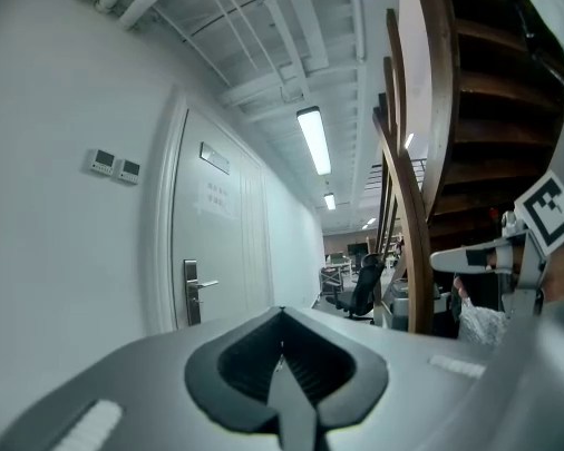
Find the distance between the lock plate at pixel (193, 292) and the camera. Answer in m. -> 0.69 meters
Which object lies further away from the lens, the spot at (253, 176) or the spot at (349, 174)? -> the spot at (349, 174)
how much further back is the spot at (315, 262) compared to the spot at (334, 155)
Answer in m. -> 1.34 meters
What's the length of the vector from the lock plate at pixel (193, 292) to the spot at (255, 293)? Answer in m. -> 0.59 meters
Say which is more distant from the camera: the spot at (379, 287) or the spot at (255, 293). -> the spot at (379, 287)
